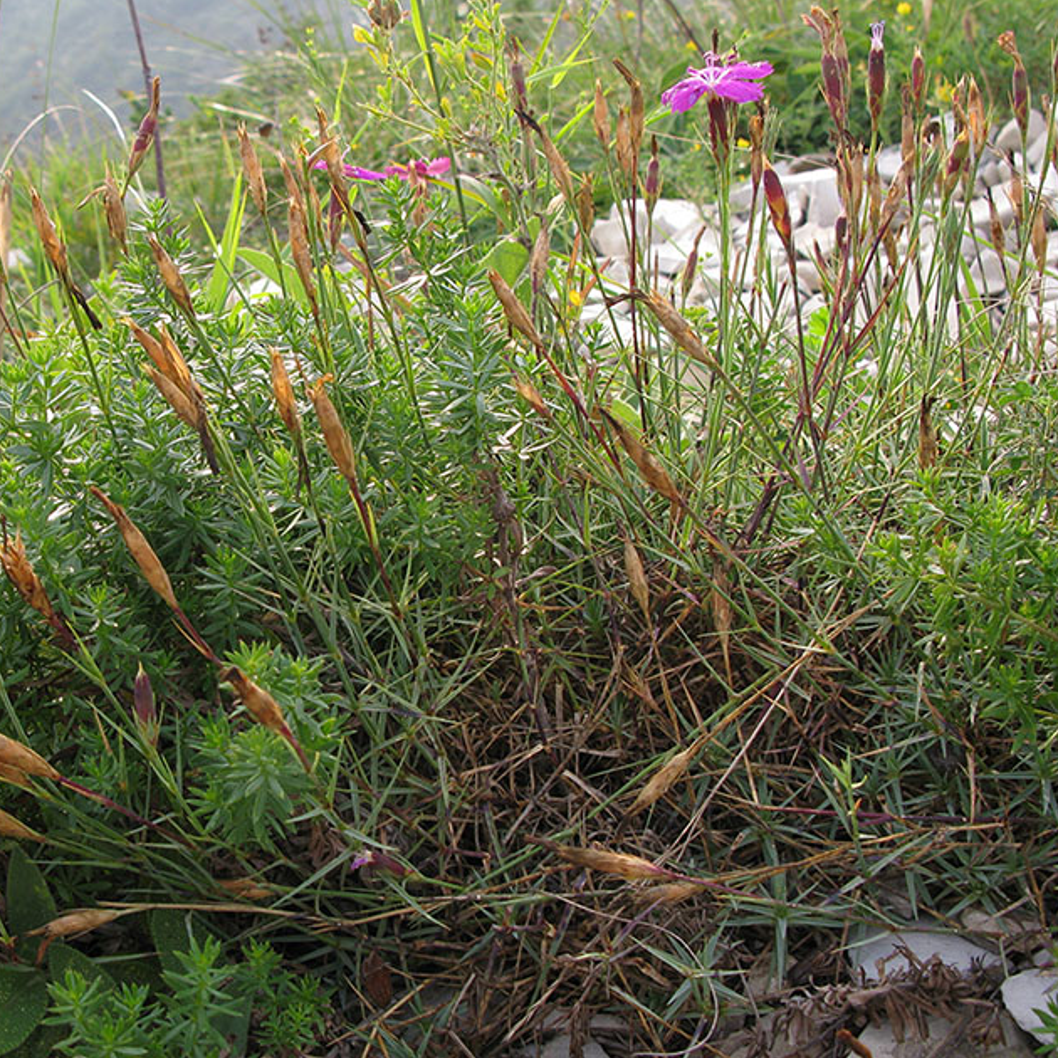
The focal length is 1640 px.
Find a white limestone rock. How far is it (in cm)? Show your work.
Position in the image: (914, 953)
Opposite edges: (847, 951), (996, 954)
Span in the image = sqrt((996 - 847)**2 + (954 - 951)**2) = 149 px
Actual span ~ 3.3 cm
Distance = focal length * actual span / span in the image = 1640 * 3.3 / 149 = 36.3 cm
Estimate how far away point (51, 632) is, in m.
0.374
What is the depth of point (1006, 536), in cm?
35.2
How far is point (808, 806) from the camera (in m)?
0.396
